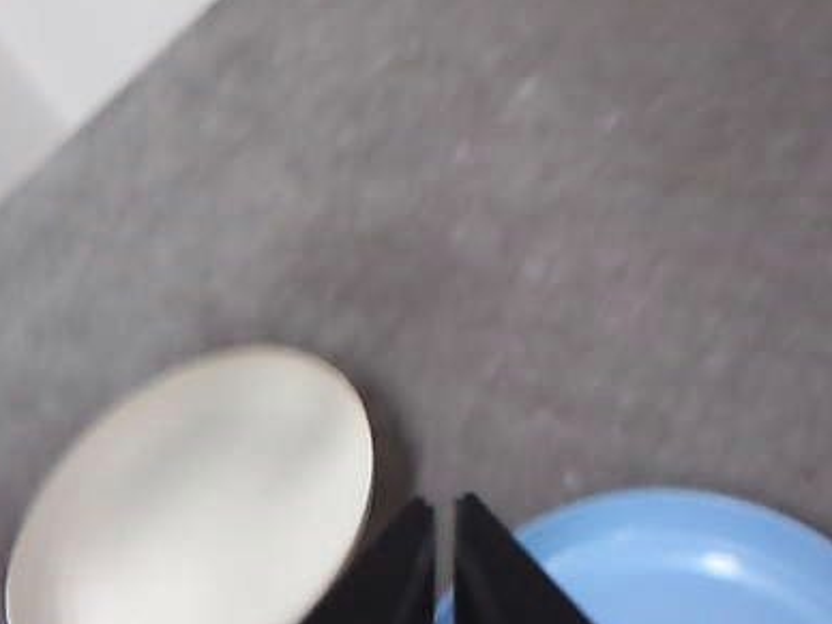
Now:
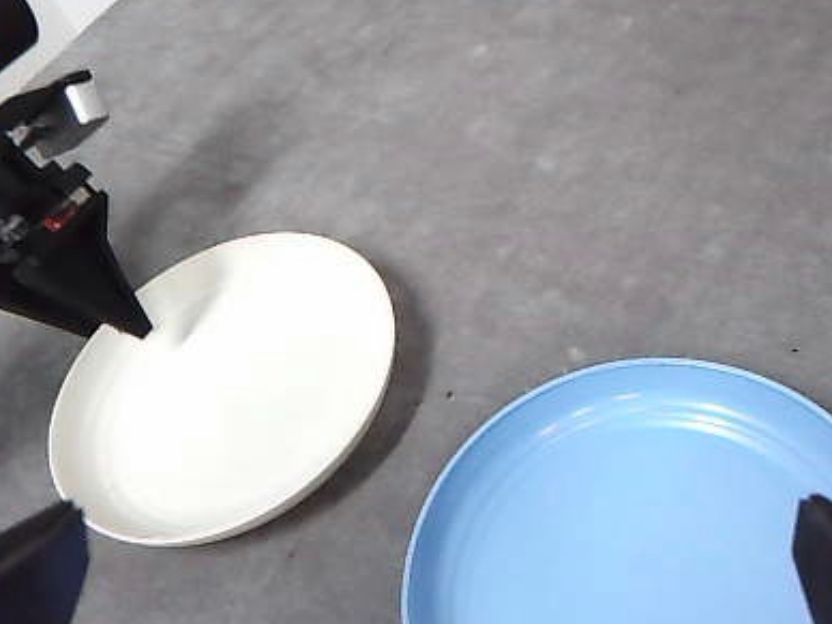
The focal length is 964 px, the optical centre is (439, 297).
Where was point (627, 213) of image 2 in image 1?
[620, 322]
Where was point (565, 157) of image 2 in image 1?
[553, 263]
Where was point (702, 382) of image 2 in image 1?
[709, 516]
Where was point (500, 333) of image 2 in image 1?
[490, 458]
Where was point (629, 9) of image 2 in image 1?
[614, 106]
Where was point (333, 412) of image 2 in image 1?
[311, 552]
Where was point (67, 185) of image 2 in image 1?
moved
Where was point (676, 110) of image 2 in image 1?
[667, 210]
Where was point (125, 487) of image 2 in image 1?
out of view
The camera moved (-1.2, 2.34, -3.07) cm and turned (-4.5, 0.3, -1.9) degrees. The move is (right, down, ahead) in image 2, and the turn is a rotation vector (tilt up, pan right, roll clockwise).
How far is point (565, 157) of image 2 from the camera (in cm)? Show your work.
Match in image 1: (553, 263)
Lens distortion: small
With the camera's turn undone = (553, 263) rotated by (4.5, -0.3, 1.9) degrees = (551, 191)
Disparity in y = 191 − 157 = 34 px
Pixels from centre = 191 − 297 = -106 px
Depth = (focal length × move down − pixels from centre × move ahead) ÷ disparity = (964 × 2.34 − (-106) × (-3.07)) ÷ 34 = (2255.76 − 325.42) ÷ 34 = 1930.34 ÷ 34 = 56.8 cm
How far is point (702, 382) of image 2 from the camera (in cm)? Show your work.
Match in image 1: (709, 516)
Lens distortion: small
With the camera's turn undone = (709, 516) rotated by (4.5, -0.3, 1.9) degrees = (694, 446)
Disparity in y = 446 − 382 = 64 px
Pixels from centre = 446 − 297 = 149 px
Depth = (focal length × move down − pixels from centre × move ahead) ÷ disparity = (964 × 2.34 − 149 × (-3.07)) ÷ 64 = (2255.76 − (-457.43)) ÷ 64 = 2713.19 ÷ 64 = 42.4 cm
